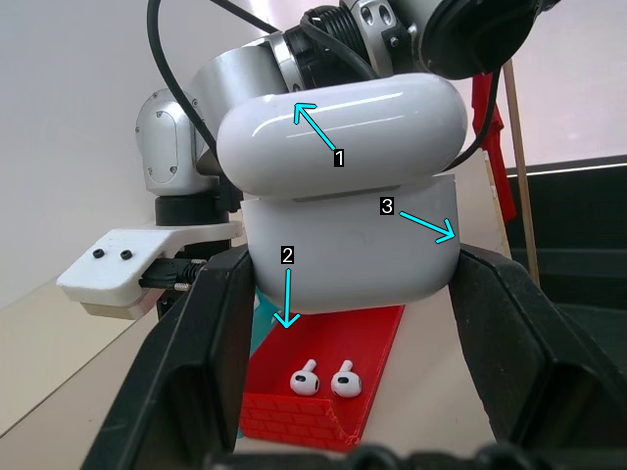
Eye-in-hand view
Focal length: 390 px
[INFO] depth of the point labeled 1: 7 cm.
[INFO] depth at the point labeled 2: 28 cm.
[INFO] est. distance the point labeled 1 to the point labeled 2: 23 cm.
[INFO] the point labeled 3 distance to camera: 9 cm.
